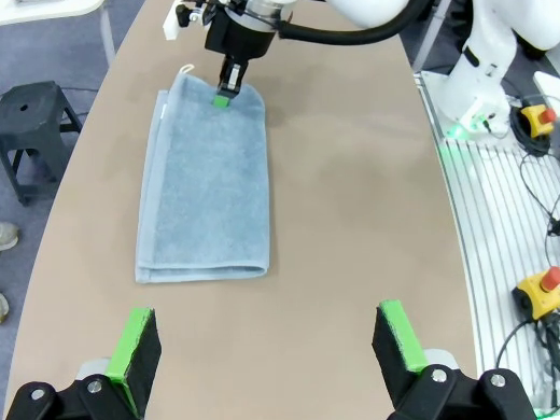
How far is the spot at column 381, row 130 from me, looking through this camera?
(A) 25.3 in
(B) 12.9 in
(A)
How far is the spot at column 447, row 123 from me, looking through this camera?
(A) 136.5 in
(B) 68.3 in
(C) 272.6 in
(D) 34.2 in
(D)
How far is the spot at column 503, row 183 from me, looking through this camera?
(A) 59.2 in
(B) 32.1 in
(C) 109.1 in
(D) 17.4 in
(B)
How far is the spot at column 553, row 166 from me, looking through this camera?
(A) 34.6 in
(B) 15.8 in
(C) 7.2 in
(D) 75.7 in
(A)
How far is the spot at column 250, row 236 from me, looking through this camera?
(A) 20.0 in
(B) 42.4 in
(A)
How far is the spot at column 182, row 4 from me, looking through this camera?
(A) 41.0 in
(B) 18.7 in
(B)
